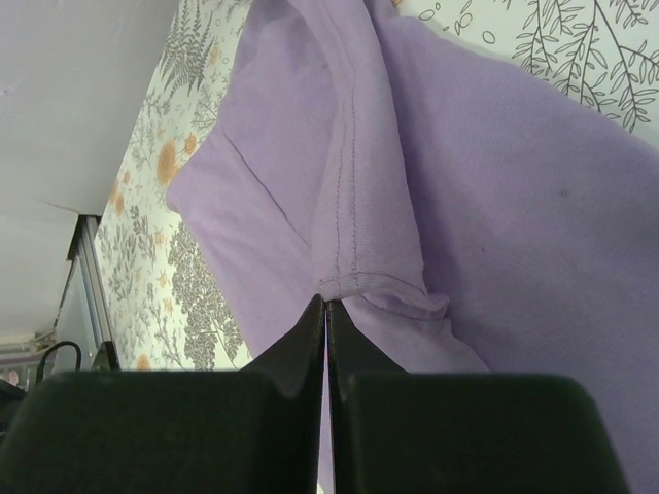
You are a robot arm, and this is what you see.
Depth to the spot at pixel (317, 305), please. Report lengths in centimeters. Looks like 13.3 centimeters.
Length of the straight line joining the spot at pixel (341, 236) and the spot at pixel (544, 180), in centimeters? Estimated: 8.1 centimeters.
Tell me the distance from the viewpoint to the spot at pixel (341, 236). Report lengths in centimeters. Its depth is about 14.0 centimeters.
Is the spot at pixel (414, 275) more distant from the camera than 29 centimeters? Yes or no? No.
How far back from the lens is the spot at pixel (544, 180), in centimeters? About 15.2 centimeters.
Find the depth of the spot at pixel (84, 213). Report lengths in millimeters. Maybe 618 millimeters.
